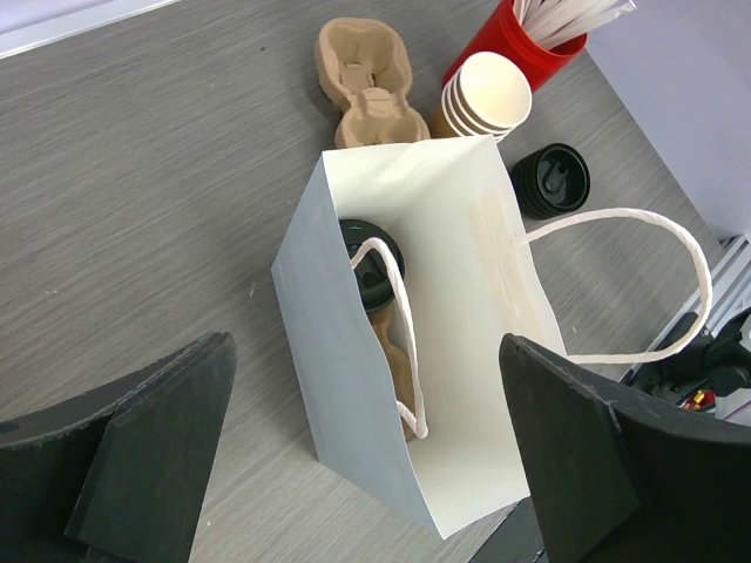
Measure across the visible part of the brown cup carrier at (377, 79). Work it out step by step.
Real size ≈ 10.4 cm
Endpoints: (326, 92), (410, 71)
Size in pixels = sqrt((410 - 326)^2 + (92 - 71)^2) = 87 px
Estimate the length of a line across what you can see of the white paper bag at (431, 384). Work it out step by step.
Real size ≈ 20.9 cm
Endpoints: (389, 145), (457, 529)
Size in pixels = sqrt((457 - 389)^2 + (529 - 145)^2) = 390 px
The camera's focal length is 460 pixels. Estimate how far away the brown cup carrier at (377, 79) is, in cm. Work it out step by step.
Distance = focal length * real size / size in pixels = 460 * 10.4 / 87 = 55.0 cm
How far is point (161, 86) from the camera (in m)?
0.497
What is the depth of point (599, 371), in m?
0.614
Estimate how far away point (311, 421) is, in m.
0.464
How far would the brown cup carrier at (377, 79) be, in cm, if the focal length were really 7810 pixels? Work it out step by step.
Distance = focal length * real size / size in pixels = 7810 * 10.4 / 87 = 933.6 cm
